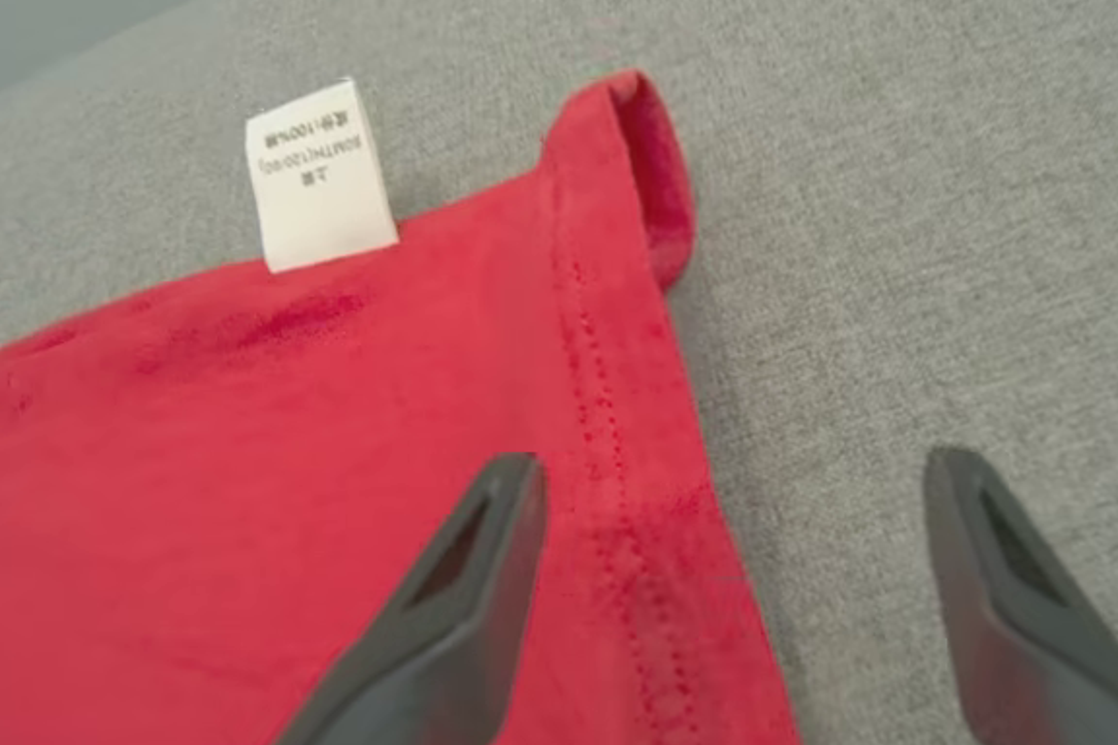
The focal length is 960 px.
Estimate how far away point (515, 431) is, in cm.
15.8
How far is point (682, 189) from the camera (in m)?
0.17
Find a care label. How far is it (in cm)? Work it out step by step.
Location: (323, 173)
Opposite edges: (294, 100), (334, 259)
Span in pixels = √((334 - 294)² + (259 - 100)²) = 164 px
Real span ≈ 3.2 cm
Depth = focal length × real span / span in pixels = 960 × 3.2 / 164 = 18.7 cm
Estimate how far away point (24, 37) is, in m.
0.64
